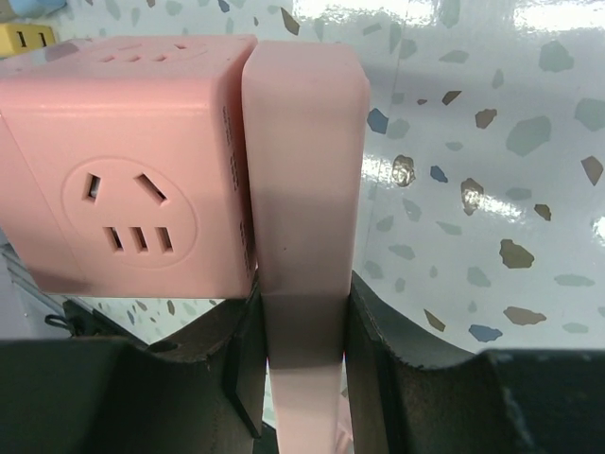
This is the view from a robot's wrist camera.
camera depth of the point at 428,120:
20.2 cm.
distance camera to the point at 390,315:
9.6 cm.
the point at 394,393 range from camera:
5.7 cm.
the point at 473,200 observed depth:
20.5 cm.
